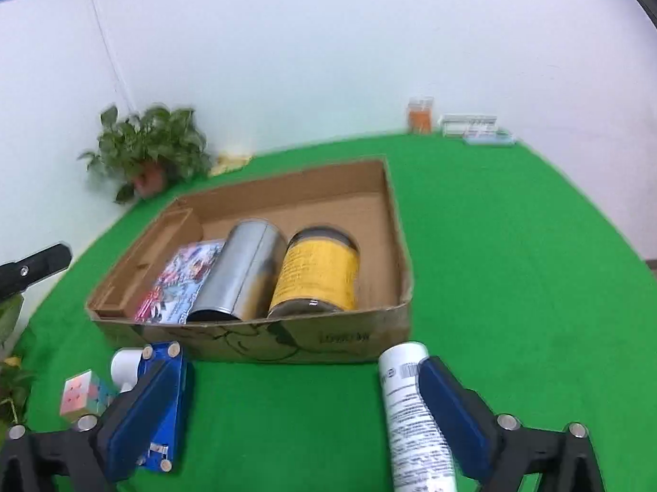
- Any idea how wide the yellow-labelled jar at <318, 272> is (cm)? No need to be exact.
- About 8 cm
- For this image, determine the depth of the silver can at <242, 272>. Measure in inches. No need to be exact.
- About 12 in
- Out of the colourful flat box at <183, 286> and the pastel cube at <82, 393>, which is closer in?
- The pastel cube
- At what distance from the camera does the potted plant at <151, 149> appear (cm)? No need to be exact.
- About 78 cm
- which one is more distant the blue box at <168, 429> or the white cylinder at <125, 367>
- The white cylinder
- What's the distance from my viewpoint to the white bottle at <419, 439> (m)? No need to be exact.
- About 0.17 m
